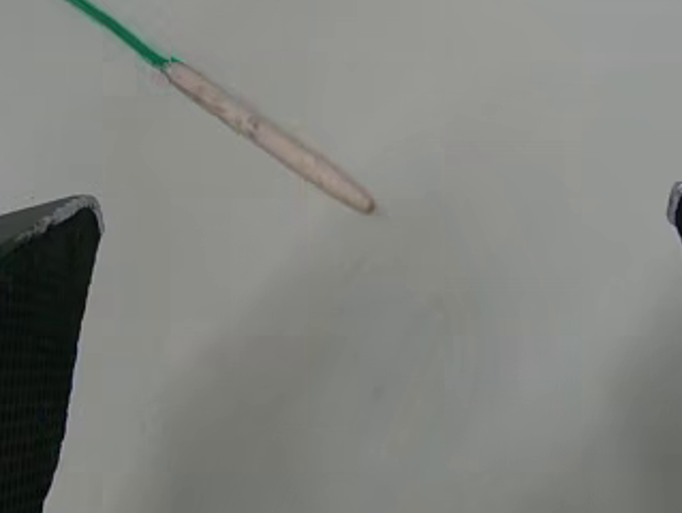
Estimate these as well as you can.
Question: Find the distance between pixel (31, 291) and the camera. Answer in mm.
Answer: 78 mm

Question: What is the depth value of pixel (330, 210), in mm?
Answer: 147 mm

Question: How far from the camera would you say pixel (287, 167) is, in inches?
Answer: 5.9 in

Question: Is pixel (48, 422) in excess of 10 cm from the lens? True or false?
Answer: false

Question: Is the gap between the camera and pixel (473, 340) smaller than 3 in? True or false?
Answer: false

